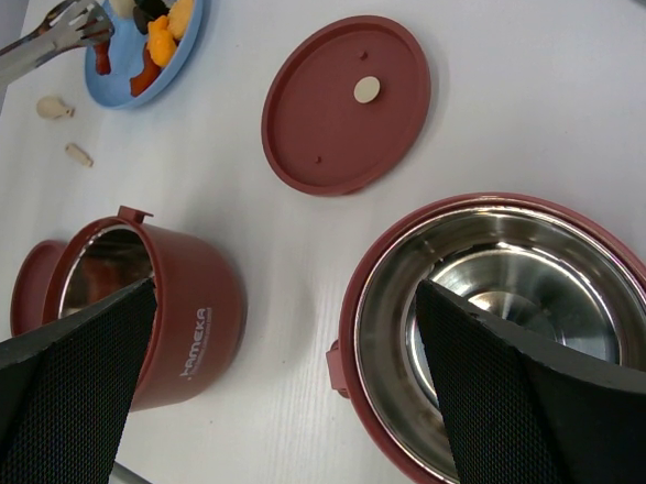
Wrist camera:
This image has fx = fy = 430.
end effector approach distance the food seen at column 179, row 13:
39.4 cm
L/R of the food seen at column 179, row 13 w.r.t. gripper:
Left
